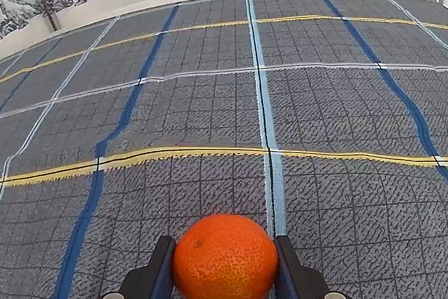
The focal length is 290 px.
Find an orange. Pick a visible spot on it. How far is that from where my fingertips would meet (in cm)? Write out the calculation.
Where the fingertips would meet: at (224, 248), depth ≈ 12.9 cm
Orange: at (225, 258), depth ≈ 9.5 cm
Ahead = object depth − fingertip depth = 9.5 − 12.9 = -3.4 cm
Right of the fingertips ≈ 0.0 cm
Down from the fingertips ≈ -0.6 cm
Distance = √(ahead² + right² + down²) = √((-3.4)² + 0.0² + (-0.6)²) = 3.5 cm
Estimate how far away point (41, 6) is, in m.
0.528
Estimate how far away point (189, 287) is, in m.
0.096
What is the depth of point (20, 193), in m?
0.181
